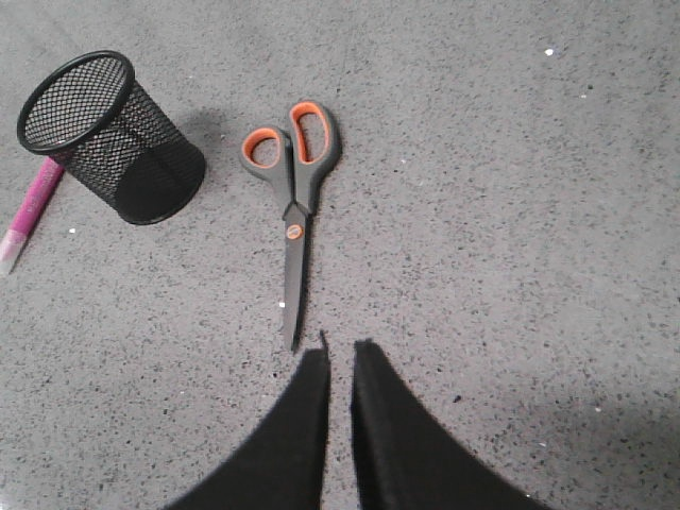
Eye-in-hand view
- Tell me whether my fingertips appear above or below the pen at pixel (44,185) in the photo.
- Below
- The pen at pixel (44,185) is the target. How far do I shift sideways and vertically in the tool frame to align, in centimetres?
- Left: 25.8 cm; down: 4.3 cm
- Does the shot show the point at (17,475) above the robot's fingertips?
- No
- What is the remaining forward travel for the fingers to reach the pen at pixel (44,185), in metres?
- ~0.354 m
